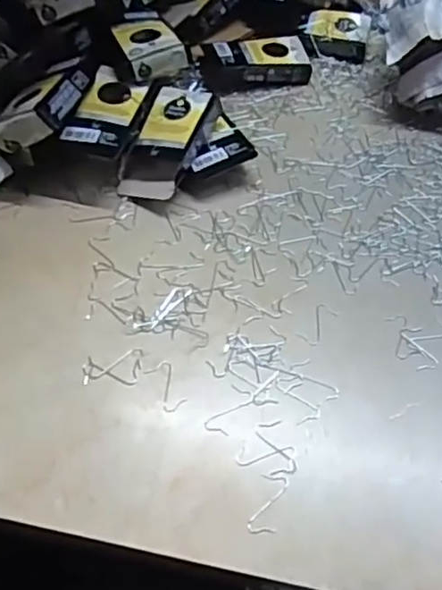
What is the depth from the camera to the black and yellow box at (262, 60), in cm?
60.1
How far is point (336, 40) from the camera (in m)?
0.630
